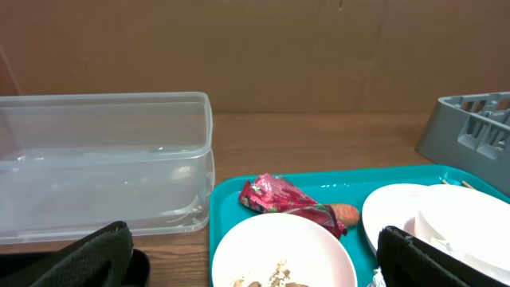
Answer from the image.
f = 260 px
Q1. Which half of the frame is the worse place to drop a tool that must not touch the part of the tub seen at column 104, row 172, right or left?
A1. left

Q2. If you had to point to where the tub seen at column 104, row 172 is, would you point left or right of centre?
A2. left

